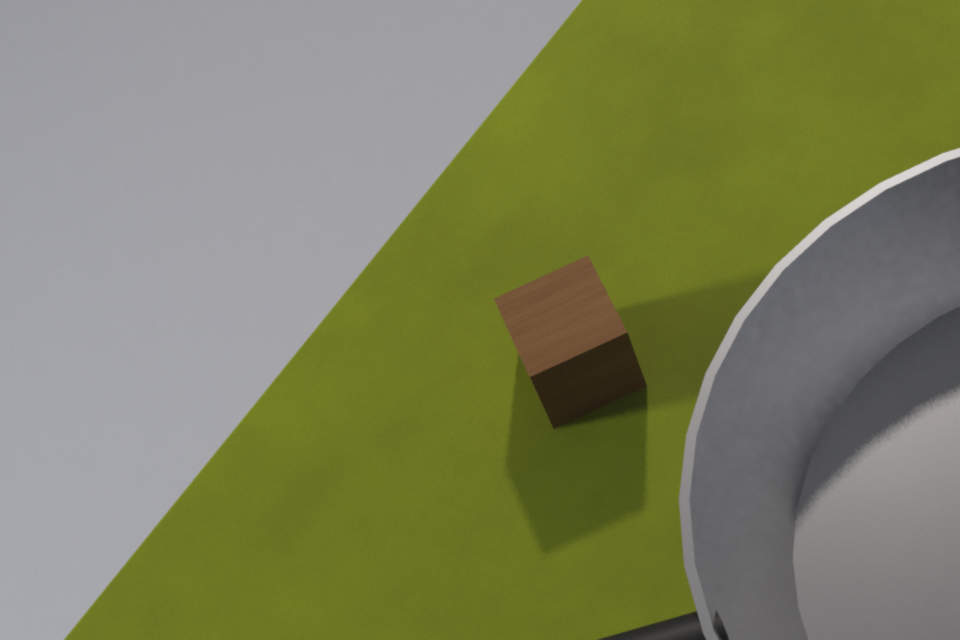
(1) What is the distance between the camera and the cube at (571, 341)? Answer in a sentence.
Solution: The camera is 61.9 centimeters from the cube at (571, 341).
(2) Give the depth of the spot at pixel (852, 414) relative to the camera. Answer in a sentence.
Solution: Its depth is about 61.3 centimeters.
(3) Give me the depth of the spot at pixel (510, 196). Tell me briefly.
Solution: Roughly 69.8 centimeters from the viewpoint.
(4) Is the spot at pixel (382, 284) further away from the camera than the spot at pixel (156, 79)?
Solution: no
(5) Camera-wise, the spot at pixel (927, 350) or the spot at pixel (31, 20), which is closer? Tell me briefly.
Solution: Should be the spot at pixel (927, 350).
(6) Report the depth value at the spot at pixel (716, 234). Tell me briefly.
Solution: Maybe 66.7 centimeters.
